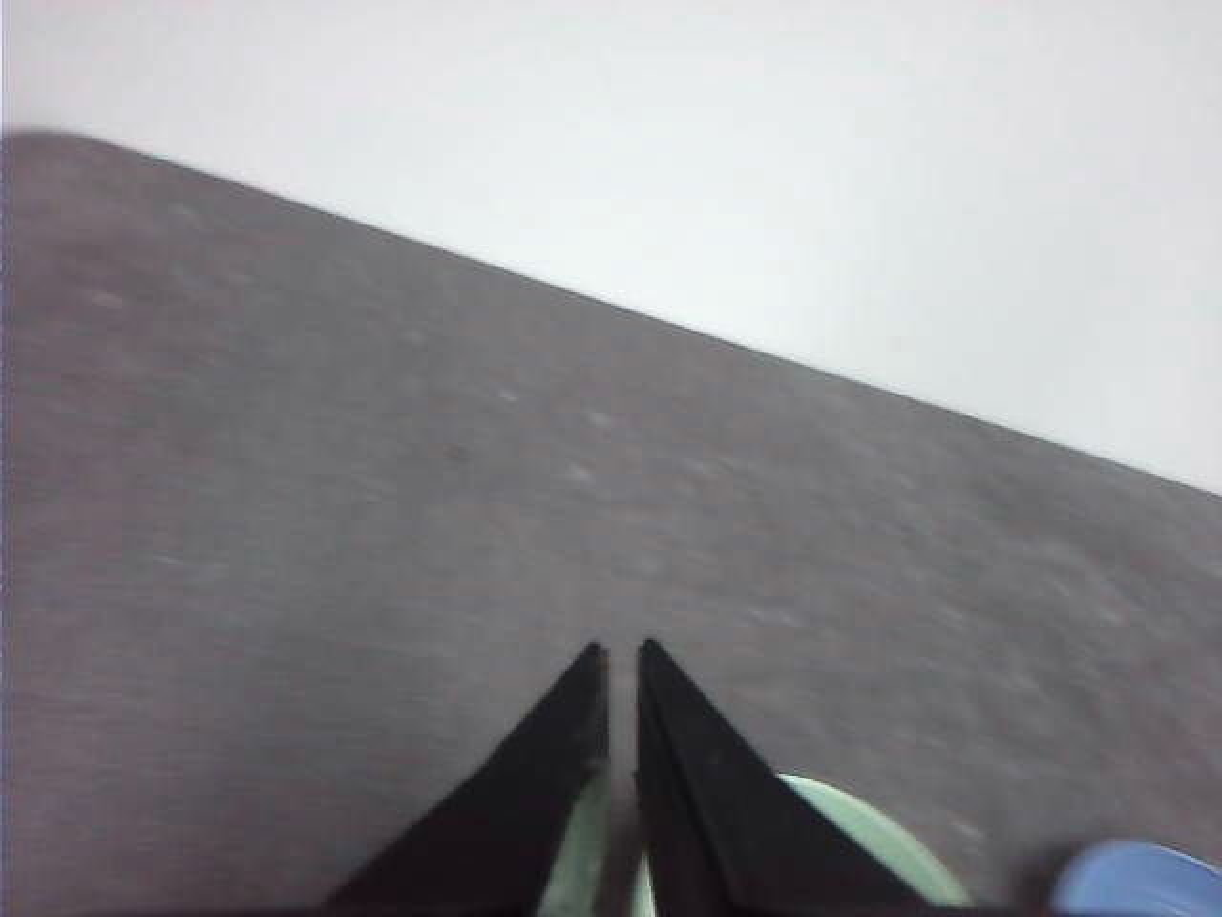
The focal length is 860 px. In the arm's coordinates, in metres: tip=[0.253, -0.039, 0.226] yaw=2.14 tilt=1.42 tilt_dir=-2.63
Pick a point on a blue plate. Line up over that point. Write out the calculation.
Blue plate: pixel (1117, 877)
Going straight down, the gripper lands: below the picture
Gap right in the picture ≈ 0.318 m
Gap up in the picture ≈ 0.166 m
Picture right, in the arm's axes = (cos(yaw), sin(yaw)) = (cos(2.14), sin(2.14)) = (-0.539, 0.842)
Picture up, in the arm's axes = (-sin(yaw), cos(yaw)) = (-0.842, -0.539)
Move = gap right * picture right + gap up * picture up = 0.318 * (-0.539, 0.842) + 0.166 * (-0.842, -0.539) = (-0.311, 0.178) m
Goal = tip + move = (0.253, -0.039) + (-0.311, 0.178) = (-0.058, 0.139) m
Length of the move = sqrt((-0.311)^2 + 0.178^2) = 0.358 m
Lined up already (within 0.02 m)? 0.358 >= 0.02, so no
